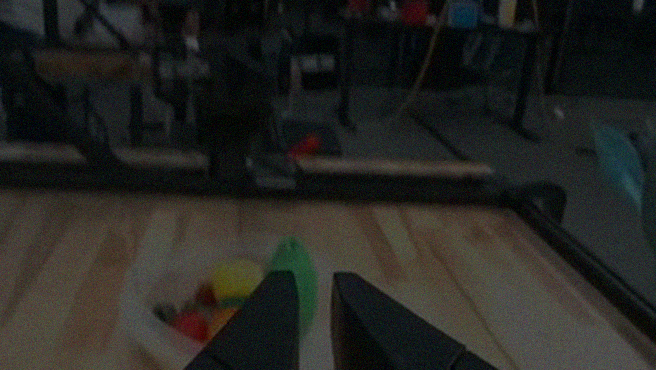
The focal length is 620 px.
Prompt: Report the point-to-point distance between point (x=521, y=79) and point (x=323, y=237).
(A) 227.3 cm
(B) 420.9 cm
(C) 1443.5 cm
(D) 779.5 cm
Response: B

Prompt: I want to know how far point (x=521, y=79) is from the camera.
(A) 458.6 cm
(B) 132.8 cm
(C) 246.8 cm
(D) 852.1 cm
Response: A

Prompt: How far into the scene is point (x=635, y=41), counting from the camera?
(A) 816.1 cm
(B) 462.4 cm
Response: B

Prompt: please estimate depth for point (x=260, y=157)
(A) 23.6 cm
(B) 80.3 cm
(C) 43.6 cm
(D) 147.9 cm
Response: B

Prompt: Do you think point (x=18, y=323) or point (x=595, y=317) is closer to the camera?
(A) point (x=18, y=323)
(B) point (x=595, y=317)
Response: A

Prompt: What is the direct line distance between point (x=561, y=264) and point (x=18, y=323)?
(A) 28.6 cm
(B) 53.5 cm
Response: B

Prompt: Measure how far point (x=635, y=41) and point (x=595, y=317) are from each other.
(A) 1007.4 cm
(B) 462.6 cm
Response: B

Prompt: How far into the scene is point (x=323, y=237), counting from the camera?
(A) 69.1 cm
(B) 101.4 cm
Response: A

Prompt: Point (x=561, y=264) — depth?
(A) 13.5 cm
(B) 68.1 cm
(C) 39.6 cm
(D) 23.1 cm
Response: B

